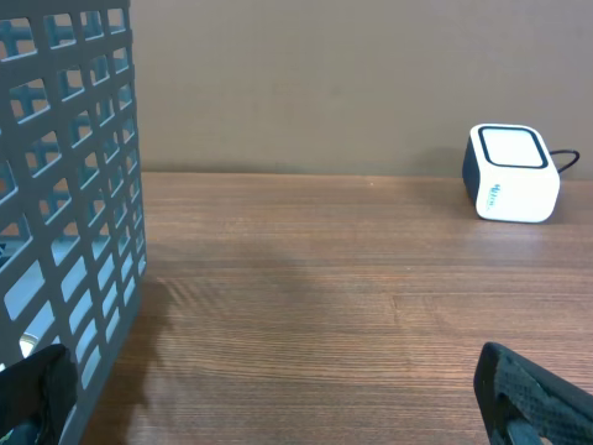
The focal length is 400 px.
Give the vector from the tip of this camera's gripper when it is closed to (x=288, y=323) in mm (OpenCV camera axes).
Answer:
(-2, 54, 255)

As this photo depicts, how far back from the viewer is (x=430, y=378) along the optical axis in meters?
0.30

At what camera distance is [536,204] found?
492mm

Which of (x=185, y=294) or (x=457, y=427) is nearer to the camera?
(x=457, y=427)

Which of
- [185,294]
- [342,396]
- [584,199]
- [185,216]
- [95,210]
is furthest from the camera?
[584,199]

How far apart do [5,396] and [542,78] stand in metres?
0.68

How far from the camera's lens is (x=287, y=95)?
587 mm

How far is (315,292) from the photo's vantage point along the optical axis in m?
0.39

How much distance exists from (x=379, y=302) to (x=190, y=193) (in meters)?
0.32

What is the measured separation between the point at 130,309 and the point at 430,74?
494 mm

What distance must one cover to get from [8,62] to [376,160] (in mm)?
545

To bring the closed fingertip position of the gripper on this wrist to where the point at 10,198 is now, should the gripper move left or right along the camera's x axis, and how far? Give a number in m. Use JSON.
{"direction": "left", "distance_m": 0.103}

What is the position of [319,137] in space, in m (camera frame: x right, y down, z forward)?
(0.034, -0.129, 0.618)

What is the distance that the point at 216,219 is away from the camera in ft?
1.65

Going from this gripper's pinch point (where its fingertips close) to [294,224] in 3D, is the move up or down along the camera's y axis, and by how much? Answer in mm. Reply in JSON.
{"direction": "up", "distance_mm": 32}

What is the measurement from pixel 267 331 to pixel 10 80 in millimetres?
259

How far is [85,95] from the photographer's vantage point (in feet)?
0.66

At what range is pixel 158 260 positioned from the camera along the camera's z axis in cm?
42.6

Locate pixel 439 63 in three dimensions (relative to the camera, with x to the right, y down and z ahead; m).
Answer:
(0.197, -0.219, 0.562)

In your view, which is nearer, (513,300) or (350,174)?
(513,300)

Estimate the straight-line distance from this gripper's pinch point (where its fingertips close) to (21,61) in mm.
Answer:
147

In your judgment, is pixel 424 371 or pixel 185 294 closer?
pixel 424 371

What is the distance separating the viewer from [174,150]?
2.069 feet

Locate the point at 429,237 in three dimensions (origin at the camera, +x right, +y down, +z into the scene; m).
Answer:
(0.153, 0.018, 0.472)

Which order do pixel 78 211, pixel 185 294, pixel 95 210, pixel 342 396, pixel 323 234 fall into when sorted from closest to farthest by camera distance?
pixel 78 211, pixel 95 210, pixel 342 396, pixel 185 294, pixel 323 234

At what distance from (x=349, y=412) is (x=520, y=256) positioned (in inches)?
11.04

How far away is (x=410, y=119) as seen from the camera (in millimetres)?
602
